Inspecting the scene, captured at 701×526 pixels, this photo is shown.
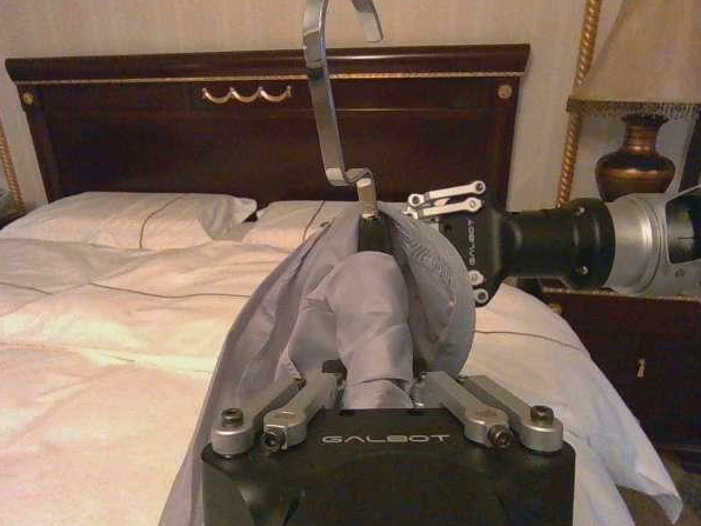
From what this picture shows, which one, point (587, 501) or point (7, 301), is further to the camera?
point (7, 301)

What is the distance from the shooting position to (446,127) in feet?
5.37

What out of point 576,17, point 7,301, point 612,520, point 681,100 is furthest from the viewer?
point 576,17

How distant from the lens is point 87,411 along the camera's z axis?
2.395 ft

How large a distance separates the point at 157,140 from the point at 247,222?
0.50 metres

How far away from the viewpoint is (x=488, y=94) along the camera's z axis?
61.86 inches

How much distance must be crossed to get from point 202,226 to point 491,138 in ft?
3.41

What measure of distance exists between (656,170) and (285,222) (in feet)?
3.69

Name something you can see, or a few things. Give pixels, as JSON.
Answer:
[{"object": "fabric", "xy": [379, 330]}]

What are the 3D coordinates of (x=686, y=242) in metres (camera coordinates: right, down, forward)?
(0.208, -0.012, 0.287)

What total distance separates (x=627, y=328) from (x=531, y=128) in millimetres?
765

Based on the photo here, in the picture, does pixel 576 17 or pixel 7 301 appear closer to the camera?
pixel 7 301

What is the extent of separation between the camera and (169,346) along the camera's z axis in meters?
0.87

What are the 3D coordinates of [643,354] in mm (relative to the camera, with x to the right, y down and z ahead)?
(823, 258, 1297)

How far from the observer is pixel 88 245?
142.2 centimetres

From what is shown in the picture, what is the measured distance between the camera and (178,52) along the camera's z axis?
175.5 cm

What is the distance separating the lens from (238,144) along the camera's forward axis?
1799mm

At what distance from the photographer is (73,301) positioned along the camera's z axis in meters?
0.98
